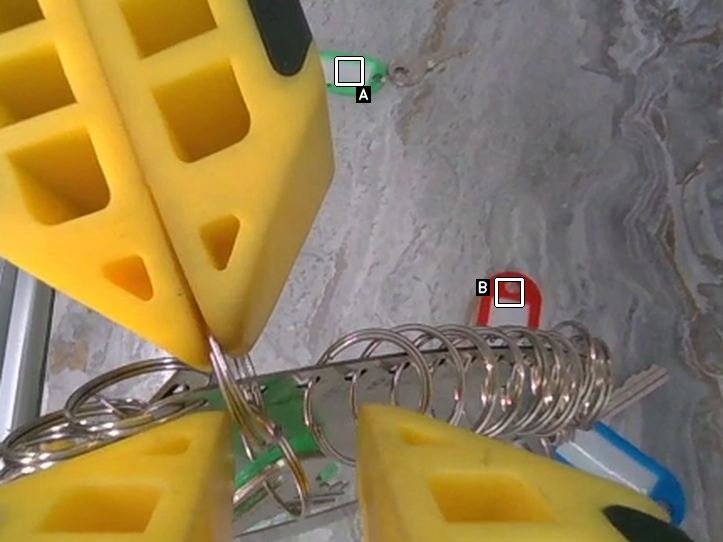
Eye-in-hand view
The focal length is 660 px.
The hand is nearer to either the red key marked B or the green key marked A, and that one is the red key.
